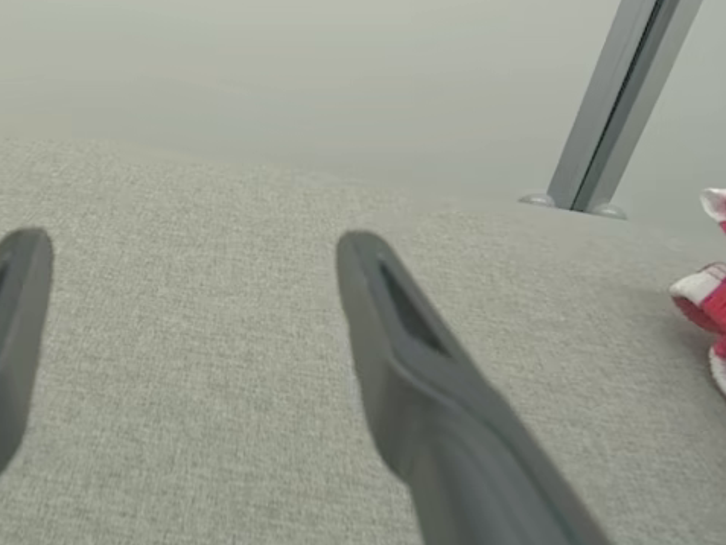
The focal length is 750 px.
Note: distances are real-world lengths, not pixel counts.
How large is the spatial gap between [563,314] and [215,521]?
19.4cm

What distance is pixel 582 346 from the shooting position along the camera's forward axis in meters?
0.337

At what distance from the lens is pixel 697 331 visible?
0.369m

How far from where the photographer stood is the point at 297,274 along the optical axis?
338mm

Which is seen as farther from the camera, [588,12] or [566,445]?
[588,12]

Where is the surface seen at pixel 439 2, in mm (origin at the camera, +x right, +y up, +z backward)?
(67, 239, -667)

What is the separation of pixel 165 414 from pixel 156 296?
0.066m

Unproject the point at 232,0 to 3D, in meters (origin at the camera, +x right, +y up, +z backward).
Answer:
(-0.117, 0.248, -0.656)

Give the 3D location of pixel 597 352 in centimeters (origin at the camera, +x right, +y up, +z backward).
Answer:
(9.4, -3.2, -33.6)

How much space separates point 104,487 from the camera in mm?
223

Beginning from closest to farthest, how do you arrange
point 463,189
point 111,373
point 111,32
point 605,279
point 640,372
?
1. point 111,373
2. point 640,372
3. point 605,279
4. point 111,32
5. point 463,189

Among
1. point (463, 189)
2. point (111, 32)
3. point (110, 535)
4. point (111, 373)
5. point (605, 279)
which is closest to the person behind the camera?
point (110, 535)

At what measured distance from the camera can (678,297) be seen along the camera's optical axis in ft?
1.148

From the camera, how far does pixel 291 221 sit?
380 millimetres

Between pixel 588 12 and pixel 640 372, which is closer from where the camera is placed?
pixel 640 372

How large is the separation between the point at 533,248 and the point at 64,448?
0.266 m

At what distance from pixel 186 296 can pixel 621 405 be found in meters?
0.173

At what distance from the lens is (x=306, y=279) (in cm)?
33.5

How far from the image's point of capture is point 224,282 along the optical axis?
32.0 cm

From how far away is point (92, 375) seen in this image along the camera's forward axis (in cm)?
25.8

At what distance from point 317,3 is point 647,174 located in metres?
0.360

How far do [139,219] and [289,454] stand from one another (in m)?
0.156
